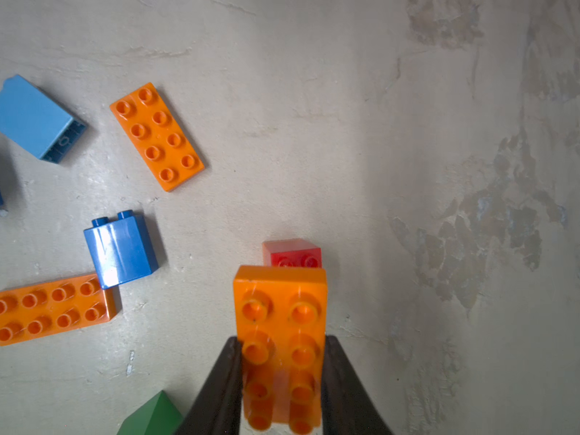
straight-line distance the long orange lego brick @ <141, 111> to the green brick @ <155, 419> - 19.1 cm
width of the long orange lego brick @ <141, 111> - 3.2 cm
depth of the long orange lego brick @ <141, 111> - 16.7 cm
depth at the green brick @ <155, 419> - 16.0 cm
